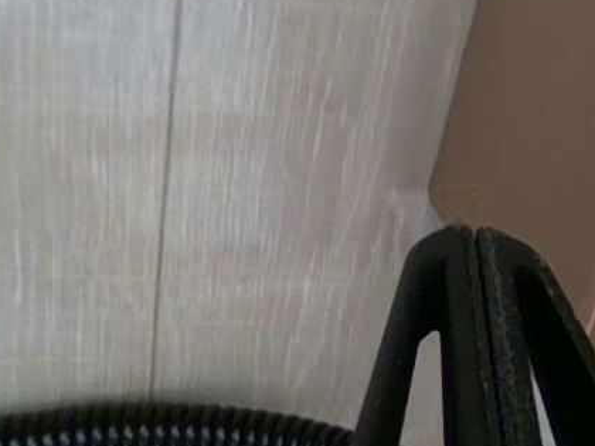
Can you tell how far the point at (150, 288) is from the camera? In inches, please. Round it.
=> I'd say 13 in.
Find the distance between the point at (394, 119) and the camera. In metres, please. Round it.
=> Roughly 0.33 m.
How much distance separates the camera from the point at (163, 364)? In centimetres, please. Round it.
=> Approximately 36 cm.
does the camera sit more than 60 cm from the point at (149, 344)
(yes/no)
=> No.
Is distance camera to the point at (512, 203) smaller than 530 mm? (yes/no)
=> Yes.
